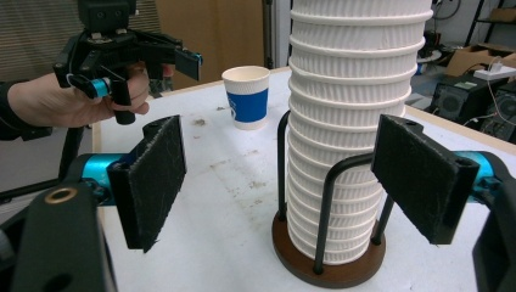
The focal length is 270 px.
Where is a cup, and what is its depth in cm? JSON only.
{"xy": [254, 89], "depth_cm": 42.4}
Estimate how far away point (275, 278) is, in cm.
23.1
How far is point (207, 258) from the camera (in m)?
0.25
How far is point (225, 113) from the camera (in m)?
0.52
